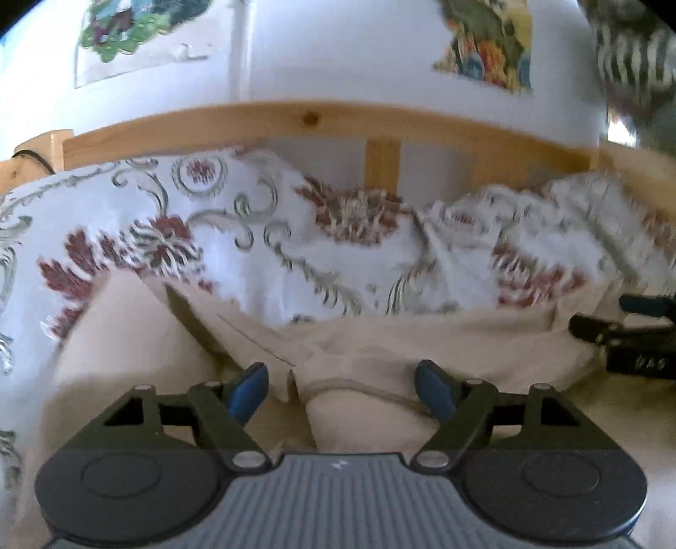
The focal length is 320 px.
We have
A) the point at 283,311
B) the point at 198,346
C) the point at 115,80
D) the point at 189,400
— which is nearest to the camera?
the point at 189,400

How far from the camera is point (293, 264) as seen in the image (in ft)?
0.994

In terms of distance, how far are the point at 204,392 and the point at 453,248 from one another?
0.312 metres

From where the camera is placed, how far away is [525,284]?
0.290 meters

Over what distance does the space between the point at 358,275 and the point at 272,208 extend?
0.126m

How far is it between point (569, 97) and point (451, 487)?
2.705ft

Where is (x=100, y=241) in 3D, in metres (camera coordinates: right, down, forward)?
(-0.184, -0.041, 0.189)

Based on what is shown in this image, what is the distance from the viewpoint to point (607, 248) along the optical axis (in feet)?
1.044

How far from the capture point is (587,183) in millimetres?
412

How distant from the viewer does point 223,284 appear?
24.9 cm

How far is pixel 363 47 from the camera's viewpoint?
0.386m

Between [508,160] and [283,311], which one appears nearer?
[283,311]

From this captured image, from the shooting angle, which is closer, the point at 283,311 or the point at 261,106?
the point at 283,311

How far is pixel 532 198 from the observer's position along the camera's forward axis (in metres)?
0.410

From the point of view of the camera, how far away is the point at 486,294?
275 mm

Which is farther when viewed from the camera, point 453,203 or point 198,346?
point 453,203

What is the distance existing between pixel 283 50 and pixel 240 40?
0.226ft

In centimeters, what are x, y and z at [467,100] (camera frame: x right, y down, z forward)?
(22.4, -34.9, 46.0)

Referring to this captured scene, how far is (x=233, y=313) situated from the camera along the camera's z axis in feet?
0.594

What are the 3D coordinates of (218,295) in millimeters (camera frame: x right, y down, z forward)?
(-98, 0, 240)

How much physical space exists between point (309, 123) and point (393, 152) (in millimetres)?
129

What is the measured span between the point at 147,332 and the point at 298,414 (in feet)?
0.321

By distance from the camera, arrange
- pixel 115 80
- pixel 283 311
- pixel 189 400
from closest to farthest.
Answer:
1. pixel 189 400
2. pixel 283 311
3. pixel 115 80
